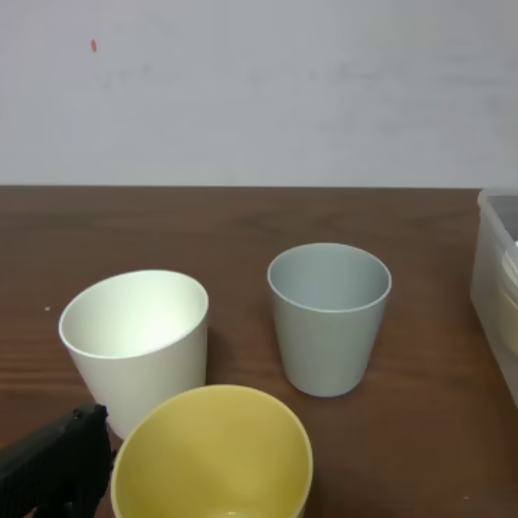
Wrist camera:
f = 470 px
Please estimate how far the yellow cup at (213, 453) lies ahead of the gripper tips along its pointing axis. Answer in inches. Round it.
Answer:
4 in.
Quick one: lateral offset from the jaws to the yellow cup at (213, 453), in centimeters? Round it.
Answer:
Left 5 cm.
